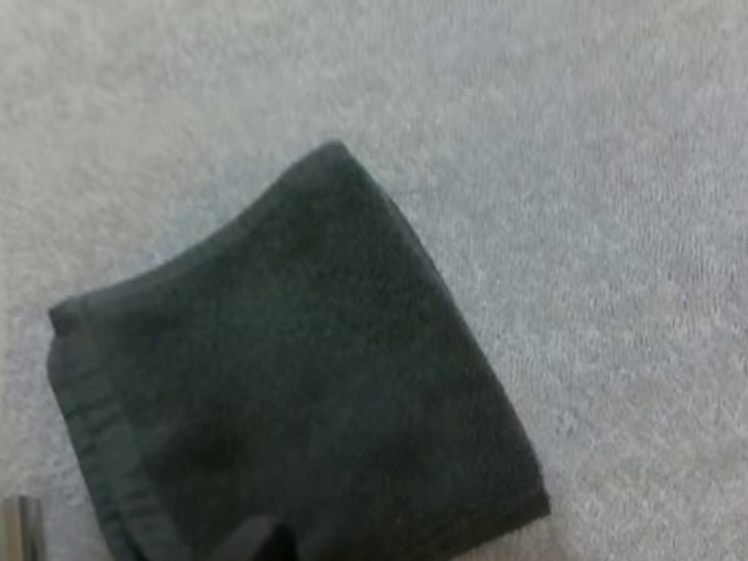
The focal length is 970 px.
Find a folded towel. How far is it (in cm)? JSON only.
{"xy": [299, 398], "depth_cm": 36.1}
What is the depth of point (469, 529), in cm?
35.5
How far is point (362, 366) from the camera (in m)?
0.359
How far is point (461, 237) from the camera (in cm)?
40.7
